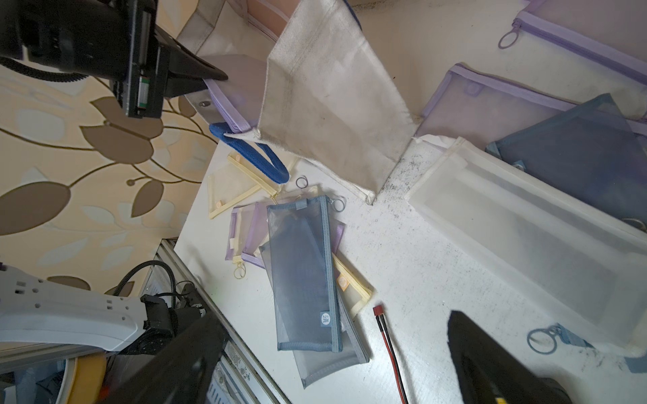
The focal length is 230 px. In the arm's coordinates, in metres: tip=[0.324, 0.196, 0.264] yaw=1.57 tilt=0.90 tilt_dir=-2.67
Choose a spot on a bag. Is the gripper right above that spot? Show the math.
Bag: at (567, 254)
Spot straight below the gripper: (423, 291)
Error right in the image ≈ 0.144 m
Error up in the image ≈ 0.038 m
Image right, in the arm's axes = (cos(yaw), sin(yaw)) = (cos(1.57), sin(1.57)) = (0.001, 1.000)
Image up, in the arm's axes = (-sin(yaw), cos(yaw)) = (-1.000, 0.001)
Move = error right * image right + error up * image up = 0.144 * (0.001, 1.000) + 0.038 * (-1.000, 0.001) = (-0.038, 0.144) m
New position = tip + move = (0.324, 0.196) + (-0.038, 0.144) = (0.286, 0.340) m
Length of the move = sqrt((-0.038)^2 + 0.144^2) = 0.149 m
Lined up (within 0.02 m)? 0.149 >= 0.02, so no
